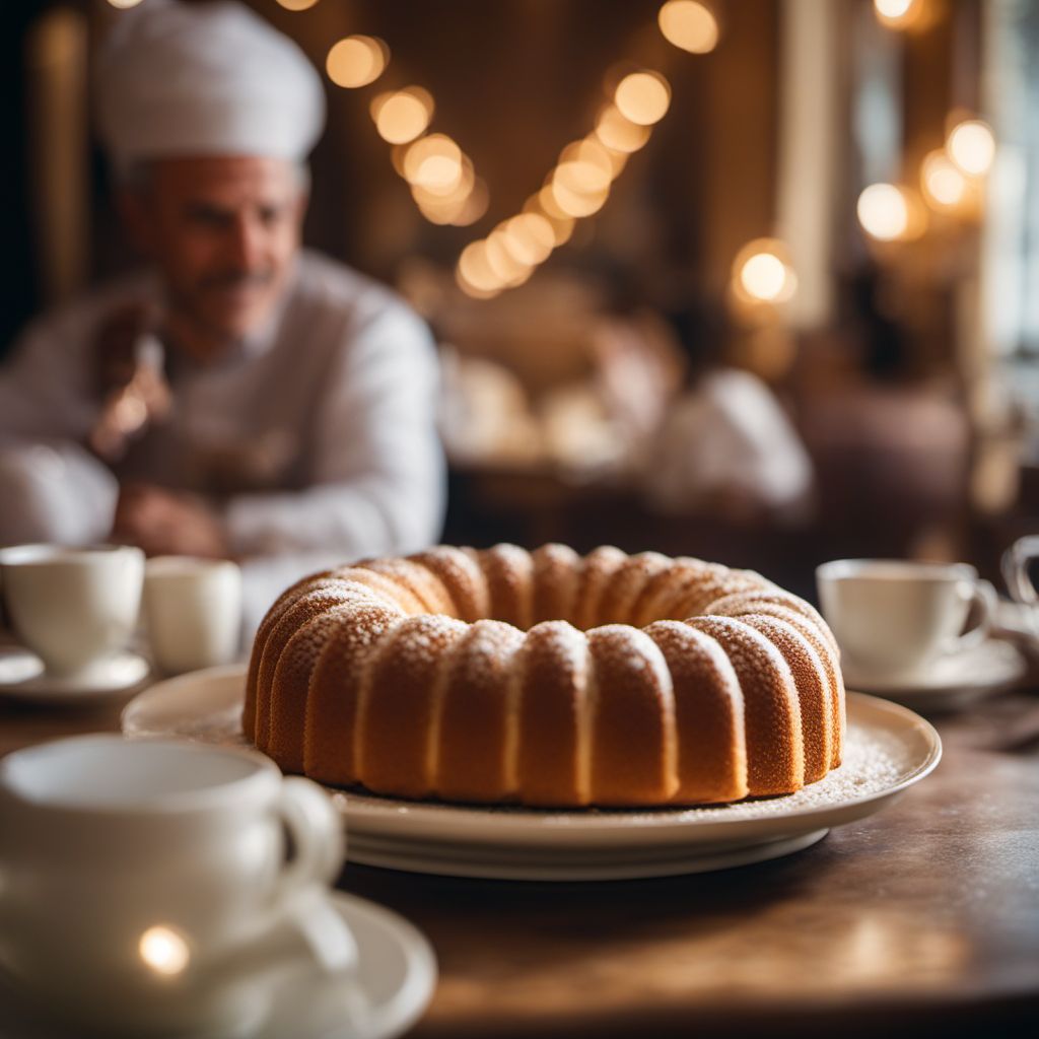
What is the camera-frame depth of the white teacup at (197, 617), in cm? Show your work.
Edge pixels: (176, 556), (176, 676)
True size across the line of sight ≈ 11.7 cm
Size in pixels = 676 - 556 = 120 px
Focal length ≈ 1250 px
Depth = focal length × true size / size in pixels = 1250 × 11.7 / 120 = 121.9 cm
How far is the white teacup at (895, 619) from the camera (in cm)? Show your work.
Edge pixels: (820, 606), (997, 606)
True size across the line of sight ≈ 16.1 cm
Size in pixels = 997 - 820 = 177 px
Depth = focal length × true size / size in pixels = 1250 × 16.1 / 177 = 113.7 cm
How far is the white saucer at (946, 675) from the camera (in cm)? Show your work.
Edge pixels: (848, 689), (1022, 655)
True size across the line of sight ≈ 16.2 cm
Size in pixels = √((1022 - 848)² + (689 - 655)²) = 177 px
Depth = focal length × true size / size in pixels = 1250 × 16.2 / 177 = 114.4 cm
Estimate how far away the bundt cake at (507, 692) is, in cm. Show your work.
Edge pixels: (246, 673), (840, 673)
True size across the line of sight ≈ 34.1 cm
Size in pixels = 840 - 246 = 594 px
Depth = focal length × true size / size in pixels = 1250 × 34.1 / 594 = 71.8 cm
